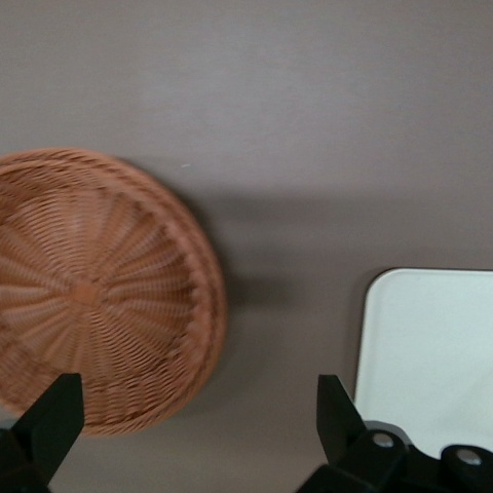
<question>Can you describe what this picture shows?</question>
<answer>A round, brown woven basket and a white object with rounded corners lie on a grey surface, with black gripper fingers visible along the bottom edge.</answer>
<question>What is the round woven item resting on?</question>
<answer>a plain grey surface</answer>
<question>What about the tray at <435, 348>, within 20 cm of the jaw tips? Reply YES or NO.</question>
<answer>NO</answer>
